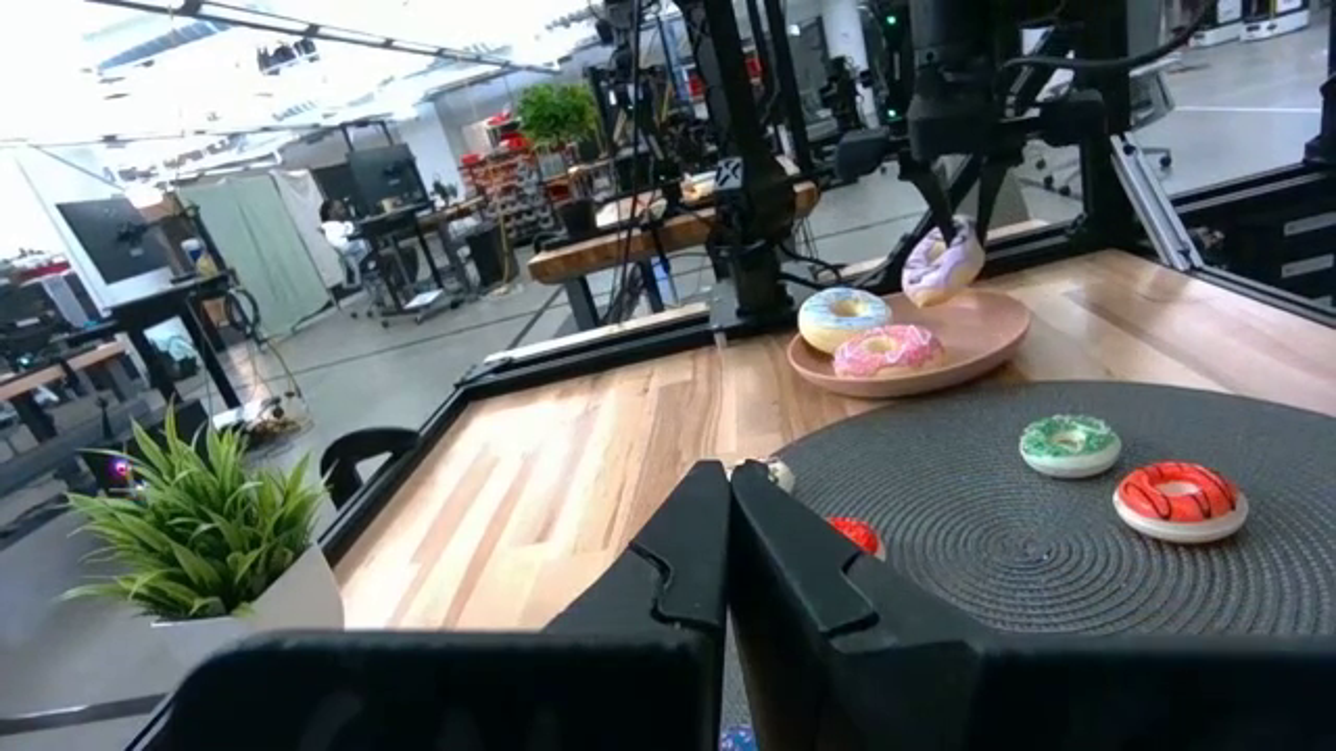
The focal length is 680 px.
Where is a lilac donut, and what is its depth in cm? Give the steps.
Pixel: (944, 268)
Edge pixels: (909, 297), (974, 232)
Apparent size = √((974 - 909)² + (297 - 232)²) = 92 px
True size ≈ 7.1 cm
Depth = focal length × true size / apparent size = 680 × 7.1 / 92 = 52.5 cm
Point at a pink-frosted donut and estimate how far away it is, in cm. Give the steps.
Pixel: (892, 347)
Edge pixels: (834, 359), (939, 341)
Apparent size = √((939 - 834)² + (359 - 341)²) = 107 px
True size ≈ 8.0 cm
Depth = focal length × true size / apparent size = 680 × 8.0 / 107 = 50.8 cm
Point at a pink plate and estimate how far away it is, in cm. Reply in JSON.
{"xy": [982, 322], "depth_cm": 56.3}
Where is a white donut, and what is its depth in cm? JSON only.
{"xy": [842, 311], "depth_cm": 62.1}
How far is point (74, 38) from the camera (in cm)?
371.8
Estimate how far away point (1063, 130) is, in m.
0.469
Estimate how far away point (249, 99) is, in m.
4.125
